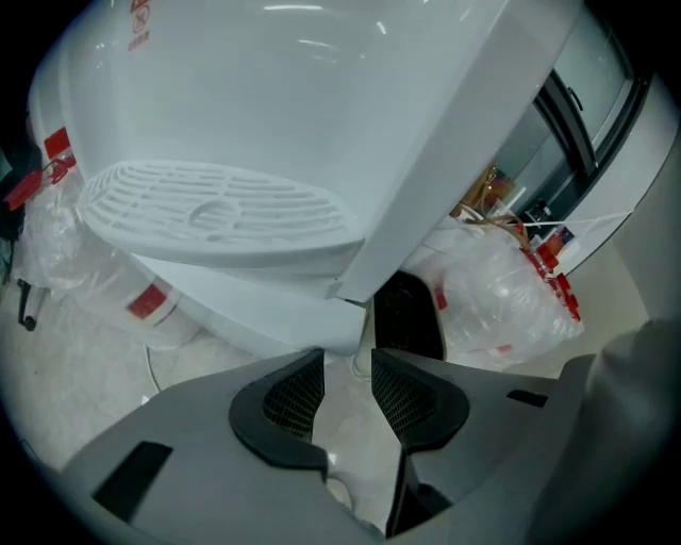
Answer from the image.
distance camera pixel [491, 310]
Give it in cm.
about 27.7 cm
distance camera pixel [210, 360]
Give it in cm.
about 32.5 cm
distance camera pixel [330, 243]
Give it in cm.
about 6.7 cm
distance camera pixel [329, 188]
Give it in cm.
about 7.6 cm
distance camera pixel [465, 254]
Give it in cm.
about 36.0 cm
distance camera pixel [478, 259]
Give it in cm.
about 32.1 cm
